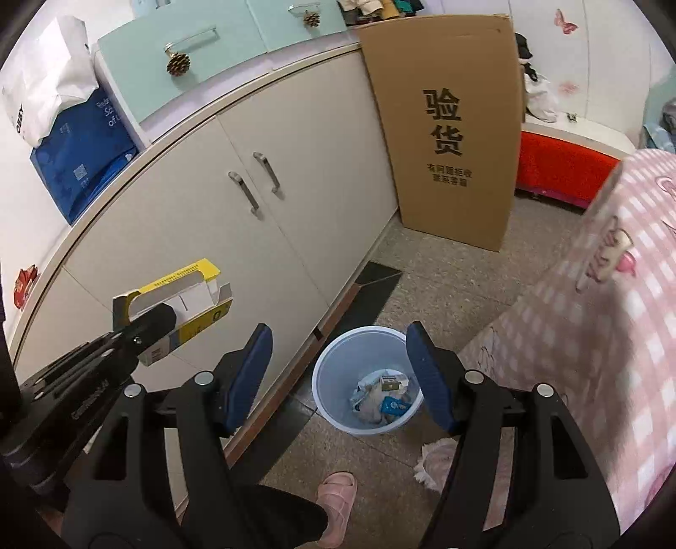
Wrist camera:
At which pixel can you see a tall cardboard box, and how far away, in inches? If something is missing from the image, reply 'null'.
=> column 448, row 127, 25.3 inches
Depth estimate for pixel column 387, row 417, please. In inches, please.
=> 24.1 inches.
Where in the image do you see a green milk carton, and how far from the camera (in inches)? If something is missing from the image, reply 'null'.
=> null
Does this frame include the carton? (Y/N)
=> Y.
